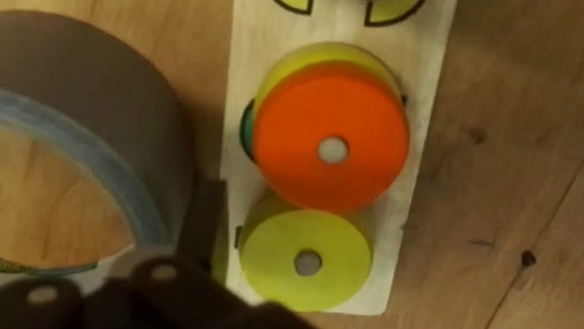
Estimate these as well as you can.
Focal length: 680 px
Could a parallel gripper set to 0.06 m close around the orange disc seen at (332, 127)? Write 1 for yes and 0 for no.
1
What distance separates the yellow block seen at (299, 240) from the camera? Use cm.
The distance from the camera to the yellow block seen at (299, 240) is 18 cm.
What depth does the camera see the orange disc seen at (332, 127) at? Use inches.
The distance from the camera to the orange disc seen at (332, 127) is 6 in.
